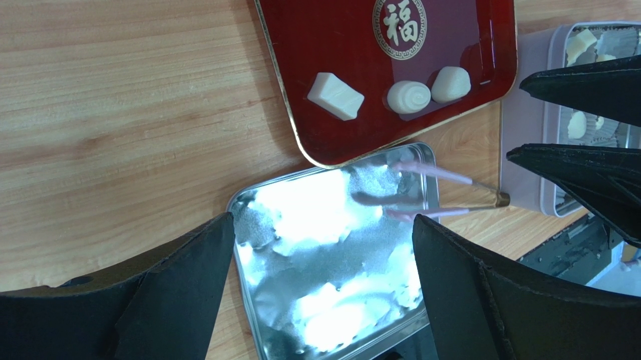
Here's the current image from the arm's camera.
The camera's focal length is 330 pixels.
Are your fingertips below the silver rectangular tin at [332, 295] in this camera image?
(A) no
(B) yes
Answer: A
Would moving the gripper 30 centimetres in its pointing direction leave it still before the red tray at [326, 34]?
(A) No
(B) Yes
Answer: A
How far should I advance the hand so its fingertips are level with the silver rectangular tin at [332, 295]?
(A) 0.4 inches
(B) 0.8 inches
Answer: B
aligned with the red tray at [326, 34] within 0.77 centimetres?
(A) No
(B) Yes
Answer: A
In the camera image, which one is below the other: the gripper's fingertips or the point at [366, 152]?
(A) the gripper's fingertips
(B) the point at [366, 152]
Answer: A
